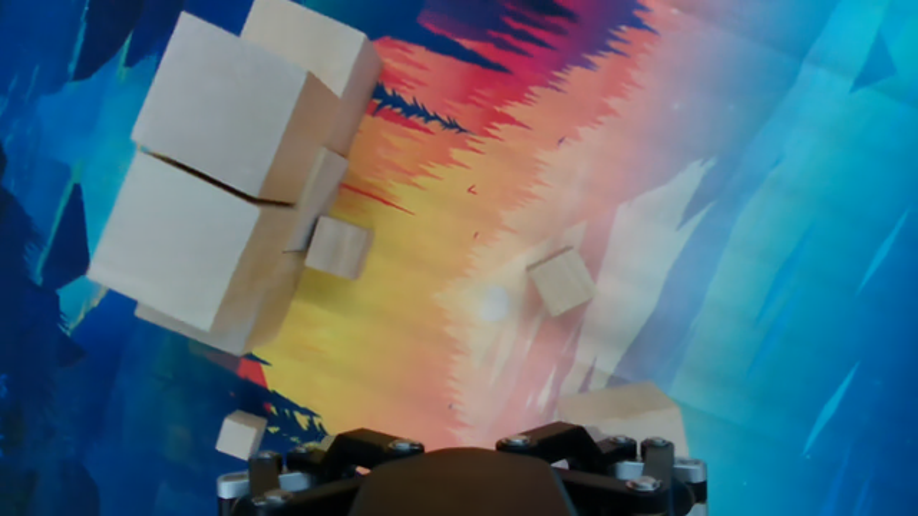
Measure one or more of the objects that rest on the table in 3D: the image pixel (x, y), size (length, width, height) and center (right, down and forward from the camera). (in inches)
small wooden cube: [241, 433]; [0.9, 0.9, 0.8]; [-5.1, 4.2, 15.6] in

